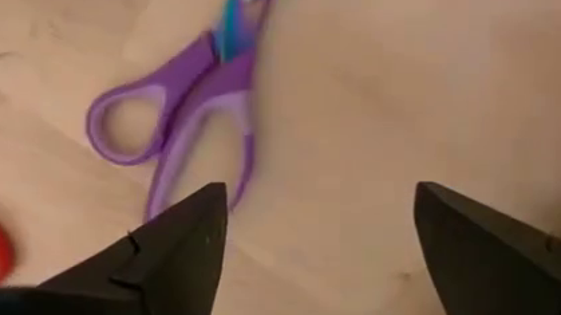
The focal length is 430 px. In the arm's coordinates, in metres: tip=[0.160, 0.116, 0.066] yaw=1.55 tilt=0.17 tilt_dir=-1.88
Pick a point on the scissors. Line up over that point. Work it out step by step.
Scissors: at (200, 86)
Spot straight below the gripper: (332, 113)
Gap right in the picture: about -0.055 m
Gap up in the picture: about 0.010 m
Picture right, in the arm's axes = (cos(yaw), sin(yaw)) = (cos(1.55), sin(1.55)) = (0.021, 1.000)
Picture up, in the arm's axes = (-sin(yaw), cos(yaw)) = (-1.000, 0.021)
Move = gap right * picture right + gap up * picture up = -0.055 * (0.021, 1.000) + 0.010 * (-1.000, 0.021) = (-0.011, -0.055) m
New position = tip + move = (0.160, 0.116) + (-0.011, -0.055) = (0.149, 0.061) m
Length of the move = sqrt((-0.011)^2 + (-0.055)^2) = 0.056 m
Lined up before the move (within 0.02 m)? 0.056 >= 0.02, so no
